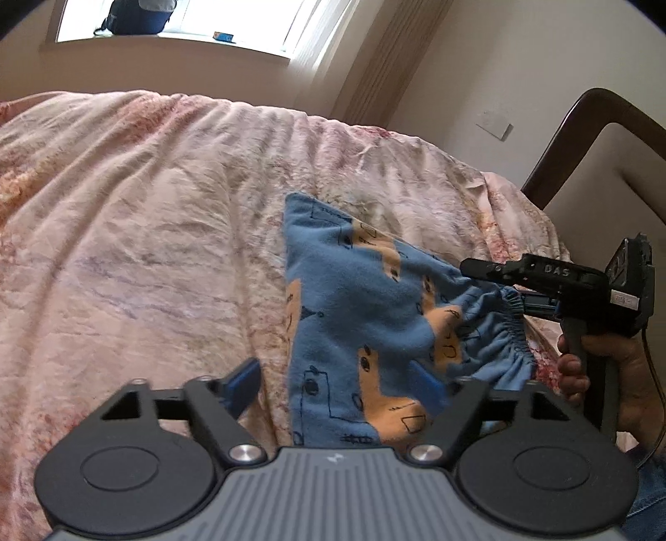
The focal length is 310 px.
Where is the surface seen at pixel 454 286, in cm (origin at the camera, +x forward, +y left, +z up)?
(26.5, -10.2, 0.1)

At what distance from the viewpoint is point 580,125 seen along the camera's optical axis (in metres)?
0.63

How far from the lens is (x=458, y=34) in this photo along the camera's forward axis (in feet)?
3.57

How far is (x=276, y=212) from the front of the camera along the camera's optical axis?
0.27 m

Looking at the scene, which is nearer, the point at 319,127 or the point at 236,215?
the point at 236,215

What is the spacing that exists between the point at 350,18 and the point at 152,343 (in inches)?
61.88

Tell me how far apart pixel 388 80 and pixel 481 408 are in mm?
1727

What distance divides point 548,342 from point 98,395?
421mm

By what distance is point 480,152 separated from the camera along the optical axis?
1165 millimetres

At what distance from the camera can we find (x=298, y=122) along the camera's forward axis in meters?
0.41

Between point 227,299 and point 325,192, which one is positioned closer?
point 227,299

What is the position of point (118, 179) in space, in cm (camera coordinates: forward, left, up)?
(21.1, 19.2, 9.4)

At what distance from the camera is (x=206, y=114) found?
1.075ft

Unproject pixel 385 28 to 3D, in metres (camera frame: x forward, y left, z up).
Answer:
(1.126, -0.225, 1.258)

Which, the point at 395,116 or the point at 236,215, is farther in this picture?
the point at 395,116

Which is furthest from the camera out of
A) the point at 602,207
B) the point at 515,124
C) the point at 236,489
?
the point at 515,124

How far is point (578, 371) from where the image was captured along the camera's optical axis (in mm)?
219

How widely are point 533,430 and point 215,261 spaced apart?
0.21m

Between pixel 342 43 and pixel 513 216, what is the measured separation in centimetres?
122.9

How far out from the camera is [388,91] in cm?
142.9

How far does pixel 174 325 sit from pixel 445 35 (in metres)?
1.76

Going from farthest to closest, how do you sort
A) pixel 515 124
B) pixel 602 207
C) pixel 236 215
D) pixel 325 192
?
1. pixel 515 124
2. pixel 602 207
3. pixel 325 192
4. pixel 236 215

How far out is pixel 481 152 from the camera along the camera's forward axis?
116.1cm
